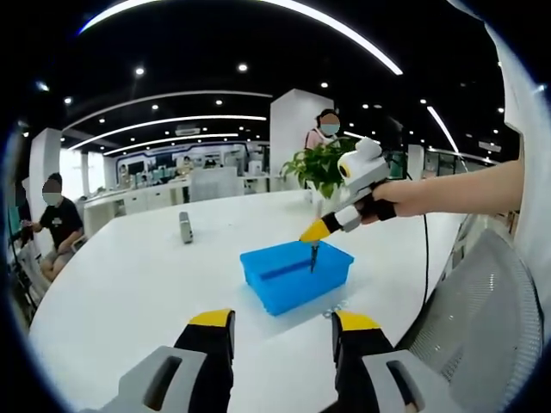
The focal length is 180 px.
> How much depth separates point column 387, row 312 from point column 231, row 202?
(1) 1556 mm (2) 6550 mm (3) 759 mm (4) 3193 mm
(3) 759 mm
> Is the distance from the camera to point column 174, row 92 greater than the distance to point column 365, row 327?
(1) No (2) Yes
(2) Yes
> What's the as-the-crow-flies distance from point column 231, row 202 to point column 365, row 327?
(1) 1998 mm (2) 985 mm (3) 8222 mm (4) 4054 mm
(2) 985 mm
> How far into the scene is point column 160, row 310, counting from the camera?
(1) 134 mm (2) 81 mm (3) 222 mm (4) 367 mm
(3) 222 mm
